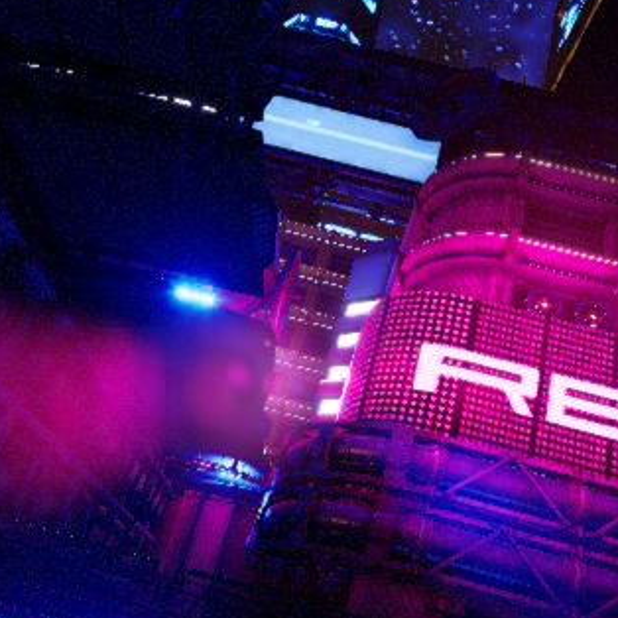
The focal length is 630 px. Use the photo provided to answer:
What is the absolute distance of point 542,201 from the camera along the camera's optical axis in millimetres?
30964

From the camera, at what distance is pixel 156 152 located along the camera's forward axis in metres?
9.33

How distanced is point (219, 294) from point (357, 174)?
37.0 ft

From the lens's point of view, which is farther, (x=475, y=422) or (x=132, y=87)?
(x=475, y=422)

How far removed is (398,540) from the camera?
1934cm

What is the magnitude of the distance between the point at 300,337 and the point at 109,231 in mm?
47503

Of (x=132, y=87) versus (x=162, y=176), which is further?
(x=162, y=176)

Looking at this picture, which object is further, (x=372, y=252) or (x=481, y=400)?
(x=372, y=252)

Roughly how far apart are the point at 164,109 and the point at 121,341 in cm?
820

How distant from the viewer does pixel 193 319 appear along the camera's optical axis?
43.0 ft

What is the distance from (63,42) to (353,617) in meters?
9.08

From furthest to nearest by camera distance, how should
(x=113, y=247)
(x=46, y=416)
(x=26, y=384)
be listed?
(x=46, y=416)
(x=26, y=384)
(x=113, y=247)

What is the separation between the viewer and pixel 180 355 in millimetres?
15533

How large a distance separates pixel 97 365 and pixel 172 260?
18.4ft

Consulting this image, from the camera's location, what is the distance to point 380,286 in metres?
43.7

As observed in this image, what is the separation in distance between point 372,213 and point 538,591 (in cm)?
2642

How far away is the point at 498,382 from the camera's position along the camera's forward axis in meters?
24.0

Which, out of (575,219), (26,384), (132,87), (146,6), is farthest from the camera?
(575,219)

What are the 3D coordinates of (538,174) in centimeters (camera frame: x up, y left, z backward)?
(613, -1076, -3050)

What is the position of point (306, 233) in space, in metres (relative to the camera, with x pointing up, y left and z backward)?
(7.15, 0.29, -63.64)

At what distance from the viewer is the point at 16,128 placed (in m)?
9.51

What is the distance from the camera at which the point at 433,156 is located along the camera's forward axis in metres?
39.3

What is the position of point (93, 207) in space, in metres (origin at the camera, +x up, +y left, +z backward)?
(1.65, 3.64, -10.88)
